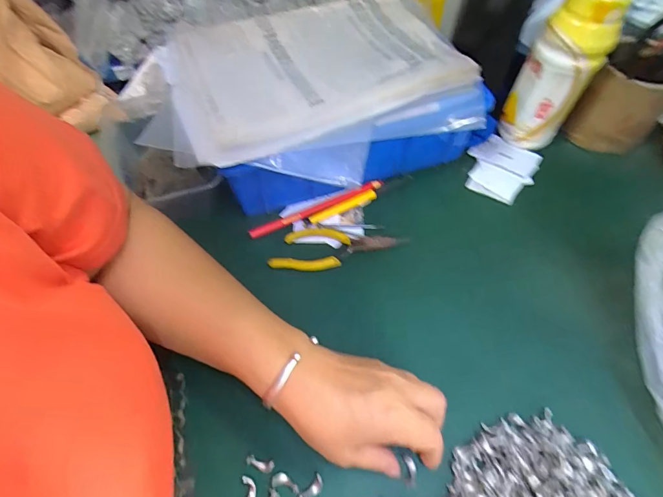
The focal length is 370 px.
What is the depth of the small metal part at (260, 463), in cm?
27.4
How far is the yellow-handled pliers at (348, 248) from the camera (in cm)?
37.9
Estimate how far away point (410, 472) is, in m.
0.273
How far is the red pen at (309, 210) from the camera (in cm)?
40.8
